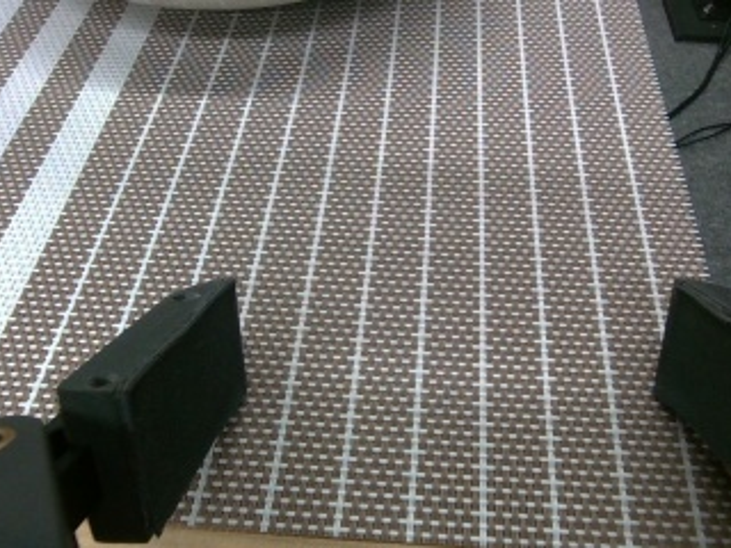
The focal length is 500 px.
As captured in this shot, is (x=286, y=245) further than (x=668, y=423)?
Yes

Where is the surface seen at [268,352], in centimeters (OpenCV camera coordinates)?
(-2.0, 1.6, 10.5)

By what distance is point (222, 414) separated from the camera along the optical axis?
83 millimetres

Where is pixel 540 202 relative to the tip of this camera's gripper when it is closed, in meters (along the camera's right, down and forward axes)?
(0.024, -0.024, 0.007)

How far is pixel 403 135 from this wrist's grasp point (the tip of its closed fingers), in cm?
4.9

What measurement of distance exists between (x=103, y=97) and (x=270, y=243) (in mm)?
73

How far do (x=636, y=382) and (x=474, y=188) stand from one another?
58 millimetres

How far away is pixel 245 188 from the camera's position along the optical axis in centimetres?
12.7

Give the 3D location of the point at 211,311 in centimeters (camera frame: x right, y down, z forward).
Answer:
(-2.4, 0.6, 7.9)

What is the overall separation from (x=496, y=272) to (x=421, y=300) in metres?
0.018

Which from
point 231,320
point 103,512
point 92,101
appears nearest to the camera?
point 103,512

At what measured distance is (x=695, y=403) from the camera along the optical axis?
7.3 cm

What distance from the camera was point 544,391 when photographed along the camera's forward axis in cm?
9.6

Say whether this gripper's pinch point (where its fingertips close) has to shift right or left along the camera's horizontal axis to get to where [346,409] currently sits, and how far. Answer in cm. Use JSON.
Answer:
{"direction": "left", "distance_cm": 2.3}

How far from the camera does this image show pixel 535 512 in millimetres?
86

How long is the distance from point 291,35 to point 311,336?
0.100m

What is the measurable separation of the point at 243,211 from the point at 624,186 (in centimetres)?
9.5

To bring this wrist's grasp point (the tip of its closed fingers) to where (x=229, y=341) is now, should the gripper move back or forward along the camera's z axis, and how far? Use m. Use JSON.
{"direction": "back", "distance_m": 0.027}

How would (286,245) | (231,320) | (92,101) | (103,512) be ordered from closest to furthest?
1. (103,512)
2. (231,320)
3. (286,245)
4. (92,101)

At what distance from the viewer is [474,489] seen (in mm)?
89

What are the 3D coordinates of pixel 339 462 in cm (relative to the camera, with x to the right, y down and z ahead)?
(-0.5, 3.5, 9.4)

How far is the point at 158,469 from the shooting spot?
0.065 m

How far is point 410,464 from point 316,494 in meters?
0.018

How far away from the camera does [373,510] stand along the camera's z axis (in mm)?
89

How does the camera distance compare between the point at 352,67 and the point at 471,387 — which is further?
the point at 352,67

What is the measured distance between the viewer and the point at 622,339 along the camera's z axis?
0.329 ft
